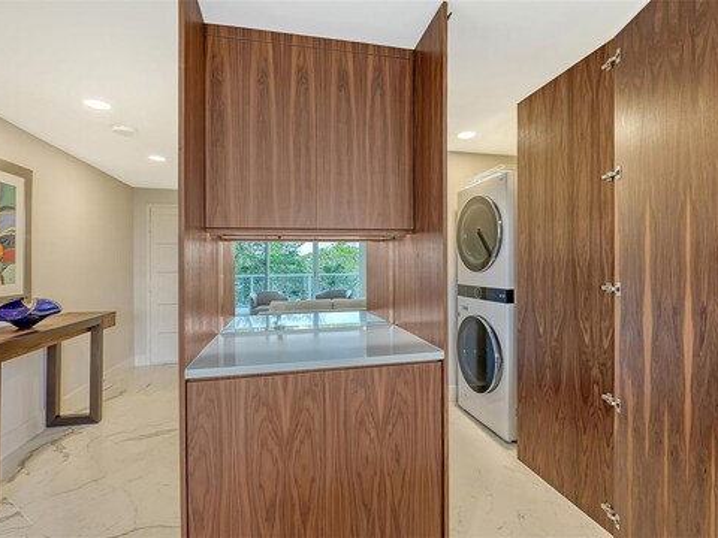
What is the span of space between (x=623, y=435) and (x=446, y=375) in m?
0.71

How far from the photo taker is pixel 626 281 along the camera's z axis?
1.40m

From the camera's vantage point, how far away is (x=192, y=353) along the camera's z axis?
53.1 inches

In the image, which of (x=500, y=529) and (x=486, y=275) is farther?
(x=486, y=275)

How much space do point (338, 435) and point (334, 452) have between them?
0.06 metres

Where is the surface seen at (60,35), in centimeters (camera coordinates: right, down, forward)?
(-123, -97, 158)

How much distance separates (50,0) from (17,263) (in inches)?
78.0

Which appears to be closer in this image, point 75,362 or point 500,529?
point 500,529

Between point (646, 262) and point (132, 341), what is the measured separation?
499 cm

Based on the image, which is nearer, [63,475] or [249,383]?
[249,383]

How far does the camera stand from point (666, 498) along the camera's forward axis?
3.97 feet

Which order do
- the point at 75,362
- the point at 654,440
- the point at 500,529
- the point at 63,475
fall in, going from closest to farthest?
the point at 654,440
the point at 500,529
the point at 63,475
the point at 75,362

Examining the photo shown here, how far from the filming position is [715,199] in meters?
1.03

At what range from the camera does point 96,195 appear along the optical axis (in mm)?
3735

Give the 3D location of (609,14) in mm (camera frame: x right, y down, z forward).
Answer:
(984, -1000, 1471)

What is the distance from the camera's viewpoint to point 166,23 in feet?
4.98

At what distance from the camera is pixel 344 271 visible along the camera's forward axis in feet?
7.75

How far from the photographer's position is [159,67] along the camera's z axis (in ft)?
6.08

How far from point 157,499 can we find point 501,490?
1.83 metres

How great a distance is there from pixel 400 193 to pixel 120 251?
12.3ft

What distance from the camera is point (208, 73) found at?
5.22ft

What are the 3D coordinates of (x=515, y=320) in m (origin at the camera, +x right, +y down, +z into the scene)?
(0.98, 0.32, 2.35)

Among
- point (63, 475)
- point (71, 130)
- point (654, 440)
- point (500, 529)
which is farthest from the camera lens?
point (71, 130)
